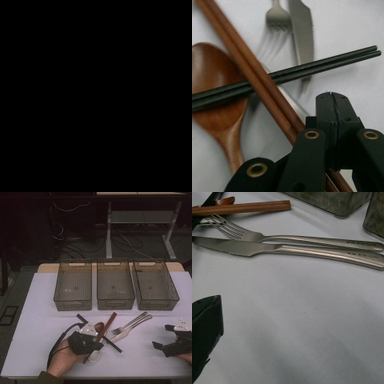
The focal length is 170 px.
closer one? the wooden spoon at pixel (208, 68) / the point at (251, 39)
the wooden spoon at pixel (208, 68)
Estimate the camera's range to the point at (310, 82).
about 0.146 metres
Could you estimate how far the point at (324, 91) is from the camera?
about 0.144 metres
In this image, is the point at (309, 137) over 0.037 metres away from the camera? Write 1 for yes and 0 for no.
1
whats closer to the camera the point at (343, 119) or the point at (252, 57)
the point at (343, 119)
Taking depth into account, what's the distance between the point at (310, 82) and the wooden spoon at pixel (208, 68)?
about 0.076 metres
